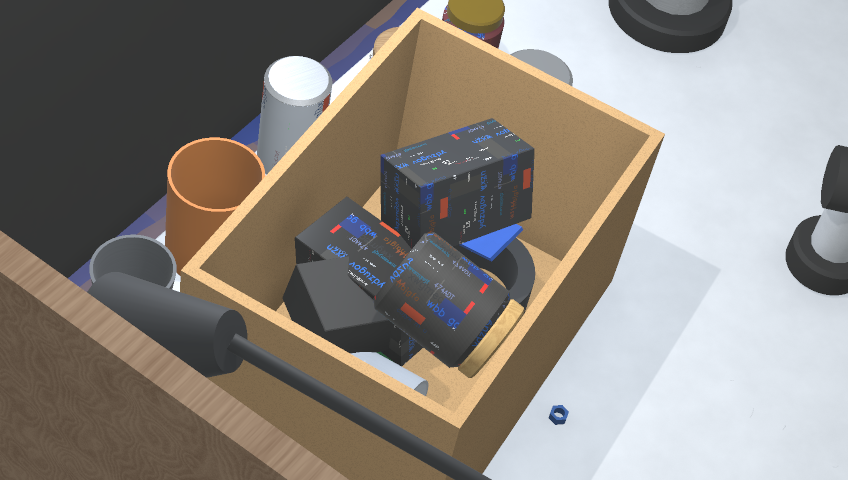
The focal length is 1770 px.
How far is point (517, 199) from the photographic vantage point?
1.57 m

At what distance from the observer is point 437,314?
4.712 ft

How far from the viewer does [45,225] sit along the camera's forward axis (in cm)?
228.4

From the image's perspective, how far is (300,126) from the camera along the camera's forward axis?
171.4cm

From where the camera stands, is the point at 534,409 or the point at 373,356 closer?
the point at 373,356

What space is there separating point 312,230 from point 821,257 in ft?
1.77

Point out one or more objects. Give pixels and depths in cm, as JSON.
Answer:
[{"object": "jar", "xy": [448, 305], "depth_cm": 143.5}, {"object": "can", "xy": [290, 105], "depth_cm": 169.1}]

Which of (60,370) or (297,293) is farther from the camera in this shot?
(297,293)

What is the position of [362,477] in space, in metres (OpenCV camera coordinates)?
(-0.052, 0.200, 1.490)

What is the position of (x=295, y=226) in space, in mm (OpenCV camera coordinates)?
(-116, -12, 1605)

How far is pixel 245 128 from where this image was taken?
2634 millimetres

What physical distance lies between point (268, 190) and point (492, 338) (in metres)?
0.23

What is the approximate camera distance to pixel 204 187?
1.71 meters

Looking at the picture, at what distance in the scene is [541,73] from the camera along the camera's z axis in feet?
5.31

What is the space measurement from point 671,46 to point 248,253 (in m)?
0.65

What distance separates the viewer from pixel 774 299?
177.5cm

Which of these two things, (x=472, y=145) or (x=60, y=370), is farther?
(x=472, y=145)

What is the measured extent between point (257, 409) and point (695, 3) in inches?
29.51
